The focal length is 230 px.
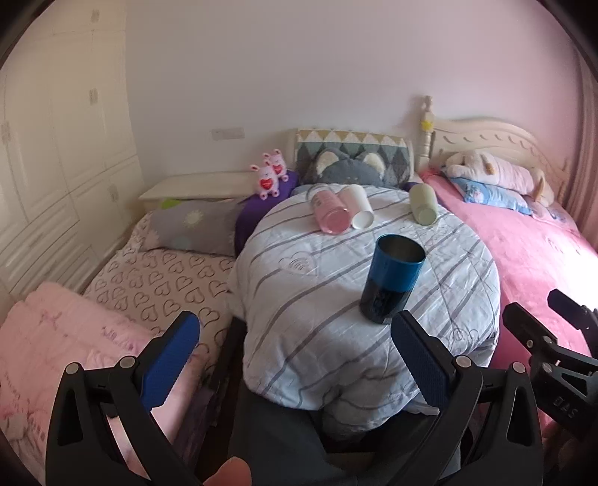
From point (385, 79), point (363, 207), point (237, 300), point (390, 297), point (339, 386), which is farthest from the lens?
point (385, 79)

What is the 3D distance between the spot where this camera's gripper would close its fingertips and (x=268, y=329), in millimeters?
238

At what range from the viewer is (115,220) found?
1.476 meters

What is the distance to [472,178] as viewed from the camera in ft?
3.298

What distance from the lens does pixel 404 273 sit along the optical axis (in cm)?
23.9

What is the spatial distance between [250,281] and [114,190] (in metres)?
1.793

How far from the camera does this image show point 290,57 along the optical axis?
1.067m

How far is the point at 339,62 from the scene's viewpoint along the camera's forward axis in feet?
3.416

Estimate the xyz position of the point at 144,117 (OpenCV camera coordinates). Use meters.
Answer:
(-1.244, -1.071, 1.398)

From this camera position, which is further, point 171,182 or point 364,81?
point 171,182

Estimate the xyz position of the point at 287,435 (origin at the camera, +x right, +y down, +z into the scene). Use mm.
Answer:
(-12, 342, 313)

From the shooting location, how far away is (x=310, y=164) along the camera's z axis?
4.050ft

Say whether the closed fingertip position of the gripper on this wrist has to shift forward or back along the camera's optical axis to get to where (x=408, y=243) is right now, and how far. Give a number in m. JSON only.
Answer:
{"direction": "forward", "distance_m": 0.139}

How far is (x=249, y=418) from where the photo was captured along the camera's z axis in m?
0.332

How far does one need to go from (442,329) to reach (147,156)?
2210 mm

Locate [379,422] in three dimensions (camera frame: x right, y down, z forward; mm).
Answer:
(159, 326, 313)

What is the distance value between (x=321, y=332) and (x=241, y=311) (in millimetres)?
276

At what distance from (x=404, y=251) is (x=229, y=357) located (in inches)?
29.09

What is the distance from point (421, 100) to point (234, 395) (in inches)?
72.81

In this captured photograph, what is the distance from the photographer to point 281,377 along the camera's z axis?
0.336 meters

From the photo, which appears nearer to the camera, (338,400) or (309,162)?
(338,400)

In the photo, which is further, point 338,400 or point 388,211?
point 388,211

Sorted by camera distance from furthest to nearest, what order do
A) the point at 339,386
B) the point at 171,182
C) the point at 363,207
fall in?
the point at 171,182
the point at 363,207
the point at 339,386

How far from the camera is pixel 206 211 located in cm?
116.4

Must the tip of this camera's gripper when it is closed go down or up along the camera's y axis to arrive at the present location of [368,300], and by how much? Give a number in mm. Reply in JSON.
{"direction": "down", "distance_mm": 36}

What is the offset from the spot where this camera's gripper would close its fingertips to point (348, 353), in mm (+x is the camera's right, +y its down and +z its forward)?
(73, 109, 151)

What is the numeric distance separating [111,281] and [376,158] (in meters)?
1.585
